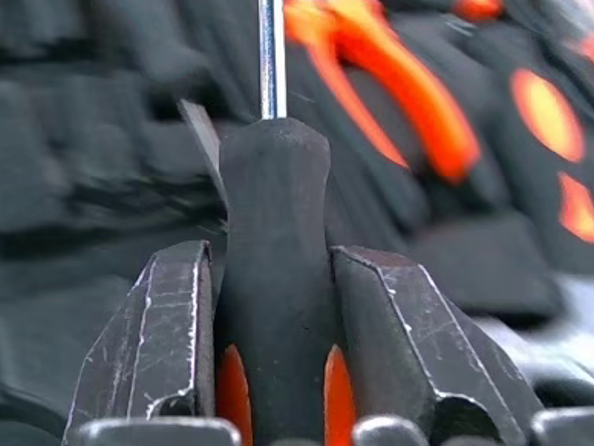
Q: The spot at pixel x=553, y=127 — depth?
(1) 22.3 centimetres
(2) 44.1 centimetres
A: (1) 22.3 centimetres
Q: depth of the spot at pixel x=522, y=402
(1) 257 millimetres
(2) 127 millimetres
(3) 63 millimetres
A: (3) 63 millimetres
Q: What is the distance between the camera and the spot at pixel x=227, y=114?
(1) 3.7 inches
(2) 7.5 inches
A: (2) 7.5 inches
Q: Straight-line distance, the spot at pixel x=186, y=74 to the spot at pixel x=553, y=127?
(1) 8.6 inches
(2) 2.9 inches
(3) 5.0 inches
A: (3) 5.0 inches
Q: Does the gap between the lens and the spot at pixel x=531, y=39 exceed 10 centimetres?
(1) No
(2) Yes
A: (2) Yes
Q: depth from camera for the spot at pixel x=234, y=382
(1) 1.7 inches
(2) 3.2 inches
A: (2) 3.2 inches
